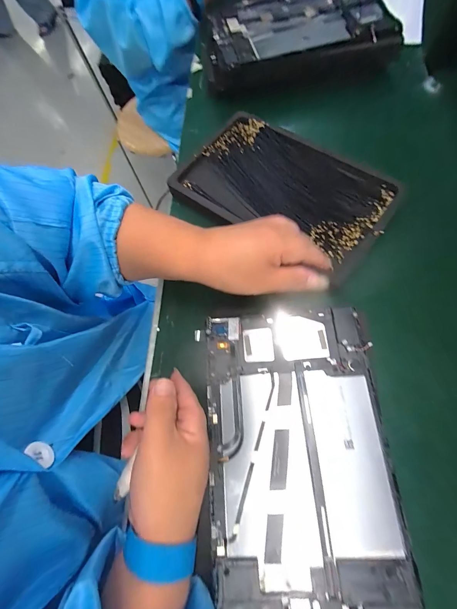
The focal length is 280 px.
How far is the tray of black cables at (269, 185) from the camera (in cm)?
34.1
